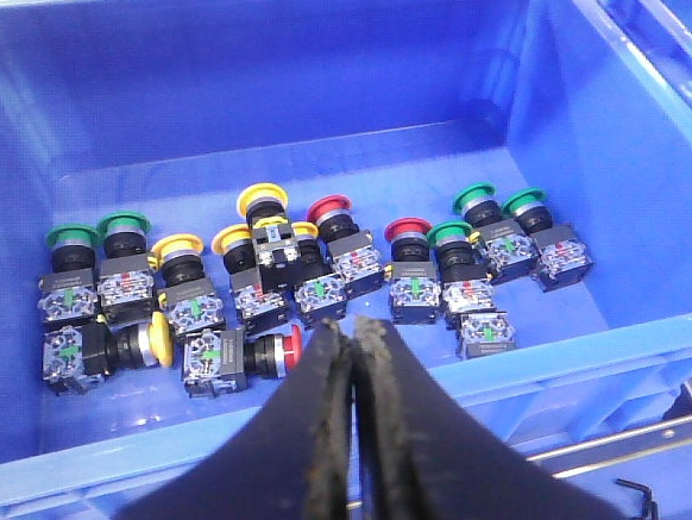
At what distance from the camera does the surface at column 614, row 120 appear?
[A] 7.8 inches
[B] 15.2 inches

B

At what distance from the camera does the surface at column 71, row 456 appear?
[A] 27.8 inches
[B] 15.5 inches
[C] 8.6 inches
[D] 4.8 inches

C

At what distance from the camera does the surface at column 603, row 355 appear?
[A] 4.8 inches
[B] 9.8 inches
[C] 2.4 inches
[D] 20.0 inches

B

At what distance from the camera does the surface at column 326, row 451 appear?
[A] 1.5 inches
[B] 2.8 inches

B

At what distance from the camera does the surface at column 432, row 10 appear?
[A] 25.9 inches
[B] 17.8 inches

B

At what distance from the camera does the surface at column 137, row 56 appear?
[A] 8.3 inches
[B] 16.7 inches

B

